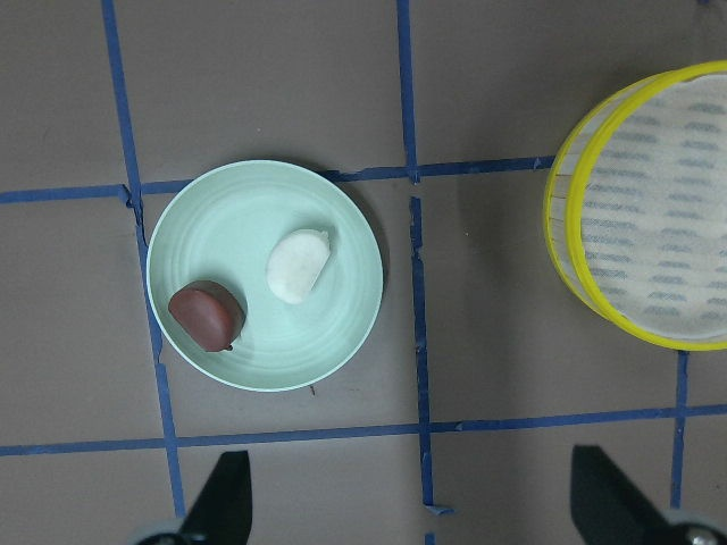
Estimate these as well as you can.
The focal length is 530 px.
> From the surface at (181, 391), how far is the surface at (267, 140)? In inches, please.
9.6in
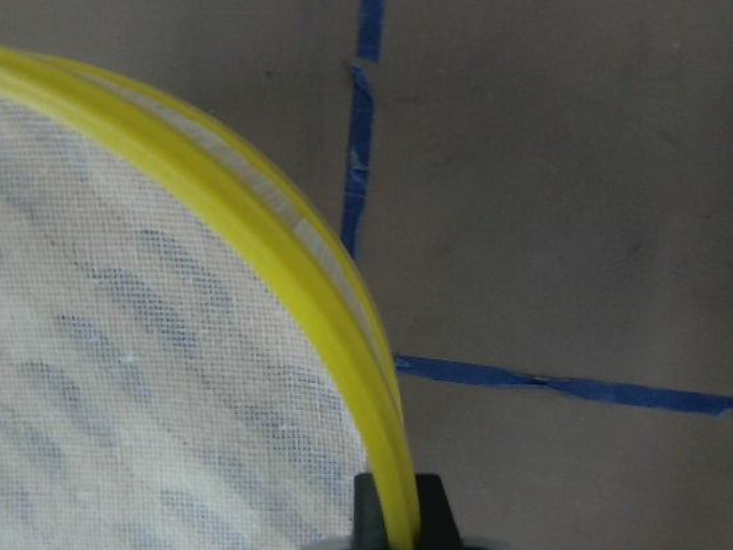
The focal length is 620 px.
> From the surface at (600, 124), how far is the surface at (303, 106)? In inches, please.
5.0in
